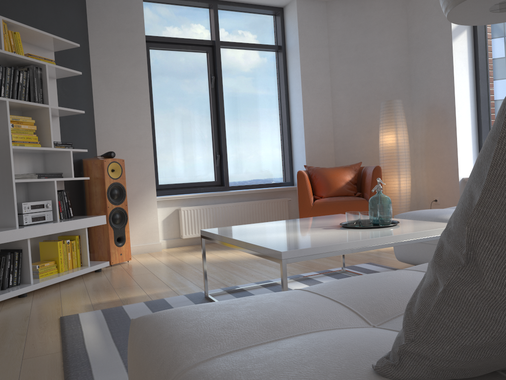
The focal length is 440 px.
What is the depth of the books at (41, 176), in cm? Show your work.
Edges: (14, 176), (62, 175)
True span ≈ 39.7 cm
Span in pixels = √((62 − 14)² + (176 − 175)²) = 48 px
Depth = focal length × true span ÷ span in pixels = 440 × 39.7 ÷ 48 = 363.9 cm
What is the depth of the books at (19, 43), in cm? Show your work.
Edges: (16, 31), (21, 55)
True span ≈ 18.4 cm
Span in pixels = √((21 − 16)² + (55 − 31)²) = 25 px
Depth = focal length × true span ÷ span in pixels = 440 × 18.4 ÷ 25 = 323.8 cm
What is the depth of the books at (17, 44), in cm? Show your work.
Edges: (14, 31), (18, 54)
True span ≈ 17.6 cm
Span in pixels = √((18 − 14)² + (54 − 31)²) = 23 px
Depth = focal length × true span ÷ span in pixels = 440 × 17.6 ÷ 23 = 336.7 cm
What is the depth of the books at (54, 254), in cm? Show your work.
Edges: (58, 240), (58, 272)
True span ≈ 27.2 cm
Span in pixels = 272 − 240 = 32 px
Depth = focal length × true span ÷ span in pixels = 440 × 27.2 ÷ 32 = 374.0 cm
